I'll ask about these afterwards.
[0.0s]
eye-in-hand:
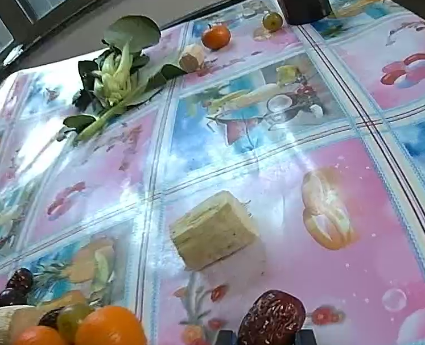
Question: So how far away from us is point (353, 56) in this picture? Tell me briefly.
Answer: I'd say 26.9 centimeters.

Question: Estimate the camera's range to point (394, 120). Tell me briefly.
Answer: I'd estimate 19.1 centimeters.

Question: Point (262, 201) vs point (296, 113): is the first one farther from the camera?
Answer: nope

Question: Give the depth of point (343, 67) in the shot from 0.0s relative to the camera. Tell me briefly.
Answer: 26.0 centimeters, roughly.

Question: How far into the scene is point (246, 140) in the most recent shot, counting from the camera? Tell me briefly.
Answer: Somewhere near 23.7 centimeters.

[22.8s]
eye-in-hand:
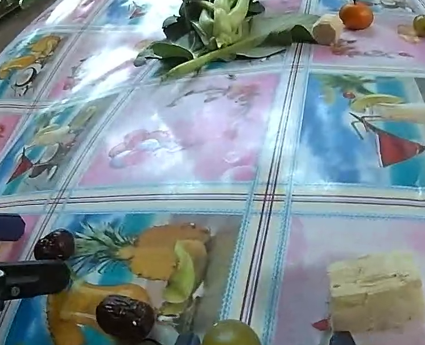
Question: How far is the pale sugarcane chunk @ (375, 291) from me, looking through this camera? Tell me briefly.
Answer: Estimated at 10.2 centimeters.

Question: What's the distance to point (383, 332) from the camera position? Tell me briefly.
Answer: Looks like 11.2 centimeters.

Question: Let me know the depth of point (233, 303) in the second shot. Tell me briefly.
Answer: Approximately 14.1 centimeters.

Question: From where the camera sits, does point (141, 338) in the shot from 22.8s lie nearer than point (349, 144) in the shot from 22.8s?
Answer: yep

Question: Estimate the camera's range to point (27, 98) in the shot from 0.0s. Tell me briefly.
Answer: I'd say 54.8 centimeters.

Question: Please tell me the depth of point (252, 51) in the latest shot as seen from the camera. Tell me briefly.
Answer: The depth is 31.3 centimeters.

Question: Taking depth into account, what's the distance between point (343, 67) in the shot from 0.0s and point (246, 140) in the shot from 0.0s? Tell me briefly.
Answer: Looks like 10.5 centimeters.

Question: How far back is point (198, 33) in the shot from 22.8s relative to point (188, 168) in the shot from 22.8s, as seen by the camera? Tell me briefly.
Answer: 15.3 centimeters, approximately.

